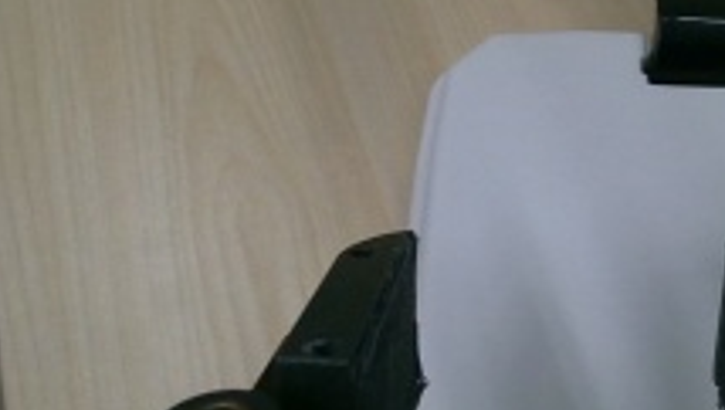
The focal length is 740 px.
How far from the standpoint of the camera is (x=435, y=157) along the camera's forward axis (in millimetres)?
181

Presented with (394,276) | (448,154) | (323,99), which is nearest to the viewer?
(394,276)

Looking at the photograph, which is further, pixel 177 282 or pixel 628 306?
pixel 177 282

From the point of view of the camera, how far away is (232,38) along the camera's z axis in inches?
9.64

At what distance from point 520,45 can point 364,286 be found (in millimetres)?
120

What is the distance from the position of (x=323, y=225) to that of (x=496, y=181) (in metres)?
0.056

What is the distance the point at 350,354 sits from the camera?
0.075 metres

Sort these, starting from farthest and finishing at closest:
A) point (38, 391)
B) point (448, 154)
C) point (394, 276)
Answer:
1. point (38, 391)
2. point (448, 154)
3. point (394, 276)

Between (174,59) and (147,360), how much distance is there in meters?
0.096

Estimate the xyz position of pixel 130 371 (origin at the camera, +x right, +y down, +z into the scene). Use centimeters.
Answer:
(-5.9, 4.4, 20.4)

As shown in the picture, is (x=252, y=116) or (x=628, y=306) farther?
(x=252, y=116)

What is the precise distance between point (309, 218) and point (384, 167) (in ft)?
0.083

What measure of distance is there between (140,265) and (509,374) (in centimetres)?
11.2

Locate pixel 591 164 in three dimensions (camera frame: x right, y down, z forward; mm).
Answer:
(55, -10, 171)

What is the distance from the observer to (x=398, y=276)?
0.307ft

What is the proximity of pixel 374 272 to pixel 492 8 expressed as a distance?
160 mm

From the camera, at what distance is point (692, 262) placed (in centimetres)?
15.6

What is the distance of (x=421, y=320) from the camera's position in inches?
6.49

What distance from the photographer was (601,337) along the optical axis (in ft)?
0.505

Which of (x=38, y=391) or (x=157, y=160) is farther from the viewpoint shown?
(x=157, y=160)

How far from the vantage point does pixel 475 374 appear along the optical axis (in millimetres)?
157

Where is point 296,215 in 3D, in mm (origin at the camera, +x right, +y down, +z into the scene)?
(-18, 3, 213)

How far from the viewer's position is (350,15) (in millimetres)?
240
